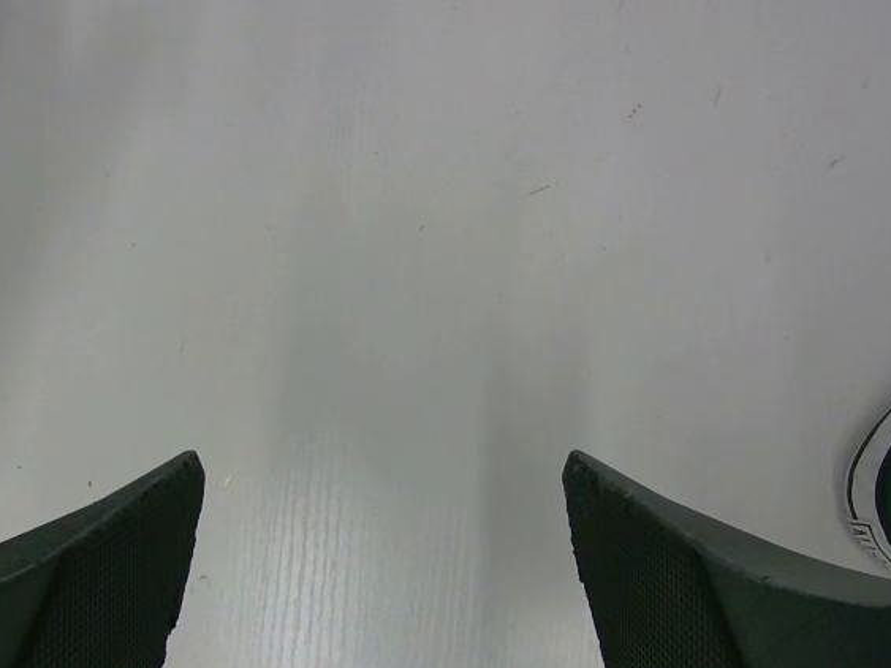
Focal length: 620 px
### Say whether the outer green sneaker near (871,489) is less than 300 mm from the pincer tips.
yes

